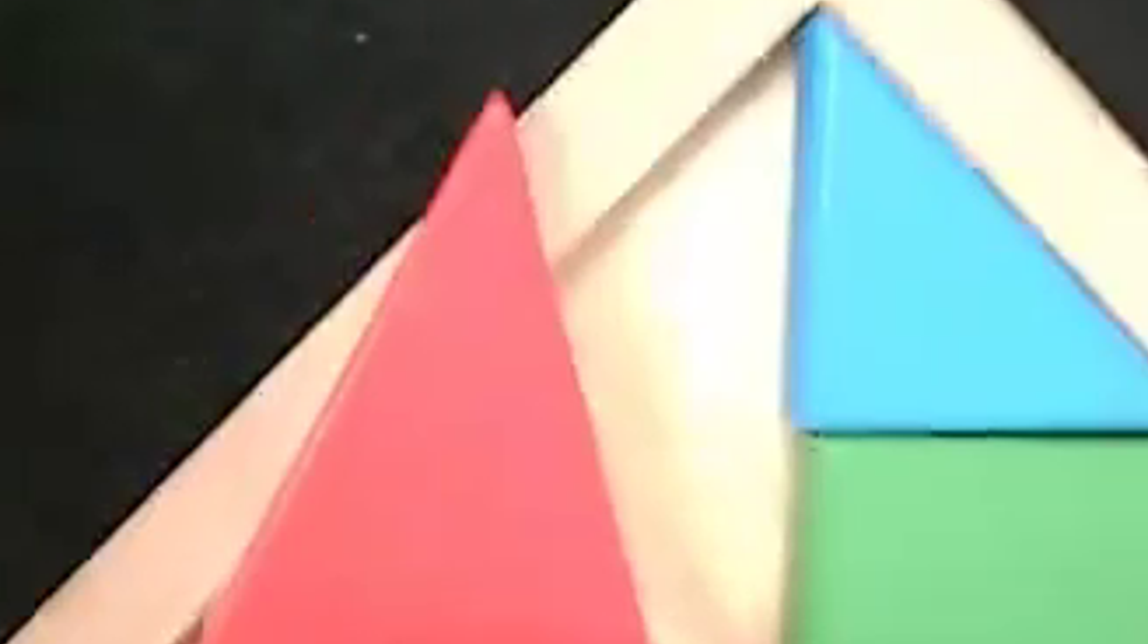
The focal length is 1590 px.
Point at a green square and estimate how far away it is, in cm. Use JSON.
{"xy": [999, 596], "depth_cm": 14.5}
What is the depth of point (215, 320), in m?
0.146
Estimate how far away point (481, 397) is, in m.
0.140
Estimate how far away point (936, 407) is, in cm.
14.2
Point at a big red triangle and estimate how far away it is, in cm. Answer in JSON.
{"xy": [432, 568], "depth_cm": 14.4}
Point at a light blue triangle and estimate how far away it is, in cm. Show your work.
Location: (943, 316)
Edge pixels: (792, 418), (1012, 212)
Size in pixels = √((1012 - 792)² + (418 - 212)²) = 301 px
Actual size ≈ 2.6 cm
Depth = focal length × actual size / size in pixels = 1590 × 2.6 / 301 = 13.7 cm
